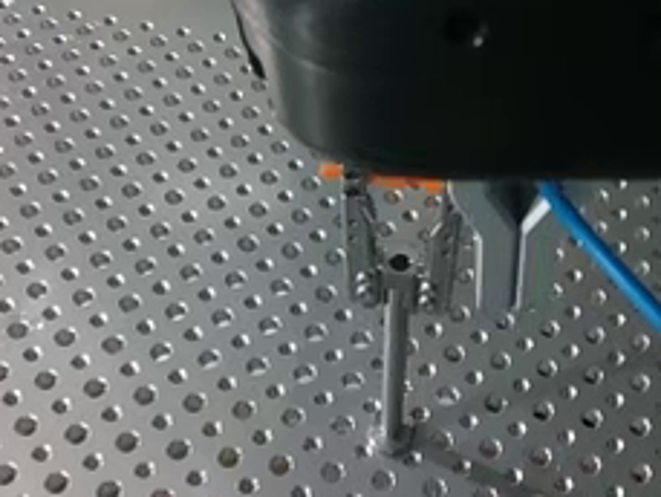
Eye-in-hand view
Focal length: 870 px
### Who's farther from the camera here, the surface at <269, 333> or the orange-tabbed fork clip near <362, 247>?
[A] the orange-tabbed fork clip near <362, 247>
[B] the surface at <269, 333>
[B] the surface at <269, 333>

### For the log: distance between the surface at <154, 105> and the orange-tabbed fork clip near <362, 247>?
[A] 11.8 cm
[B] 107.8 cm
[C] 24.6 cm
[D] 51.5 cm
[C] 24.6 cm

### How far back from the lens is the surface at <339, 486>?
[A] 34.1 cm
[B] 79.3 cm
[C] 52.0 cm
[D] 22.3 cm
[A] 34.1 cm

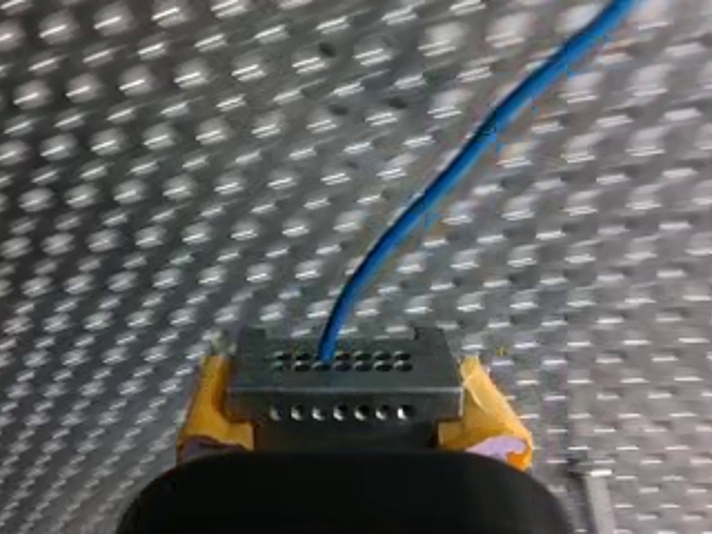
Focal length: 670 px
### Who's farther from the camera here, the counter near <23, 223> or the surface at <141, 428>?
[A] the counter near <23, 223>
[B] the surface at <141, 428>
[B] the surface at <141, 428>

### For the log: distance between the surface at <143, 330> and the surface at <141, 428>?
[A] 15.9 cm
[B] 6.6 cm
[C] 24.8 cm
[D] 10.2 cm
[B] 6.6 cm

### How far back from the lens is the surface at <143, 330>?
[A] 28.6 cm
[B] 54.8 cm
[A] 28.6 cm

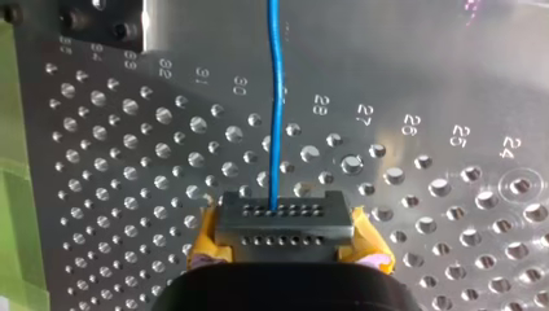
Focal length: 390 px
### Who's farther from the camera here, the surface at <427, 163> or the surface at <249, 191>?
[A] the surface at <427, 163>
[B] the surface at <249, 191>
[B] the surface at <249, 191>

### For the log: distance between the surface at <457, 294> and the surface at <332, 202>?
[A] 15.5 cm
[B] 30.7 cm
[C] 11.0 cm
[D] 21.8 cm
[C] 11.0 cm

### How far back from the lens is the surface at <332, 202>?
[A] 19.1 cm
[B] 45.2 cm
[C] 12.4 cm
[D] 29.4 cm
[C] 12.4 cm

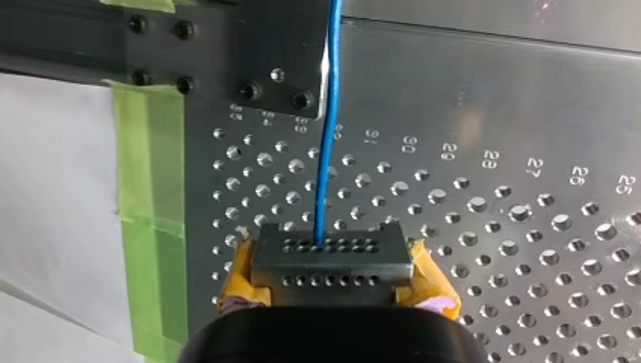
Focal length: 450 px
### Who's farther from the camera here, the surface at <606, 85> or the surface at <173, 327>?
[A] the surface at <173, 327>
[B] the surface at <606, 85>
[A] the surface at <173, 327>

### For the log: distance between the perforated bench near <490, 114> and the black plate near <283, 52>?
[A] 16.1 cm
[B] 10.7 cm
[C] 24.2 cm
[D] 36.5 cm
[B] 10.7 cm

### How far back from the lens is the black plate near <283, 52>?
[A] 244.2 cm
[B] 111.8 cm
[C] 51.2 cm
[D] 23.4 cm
[D] 23.4 cm

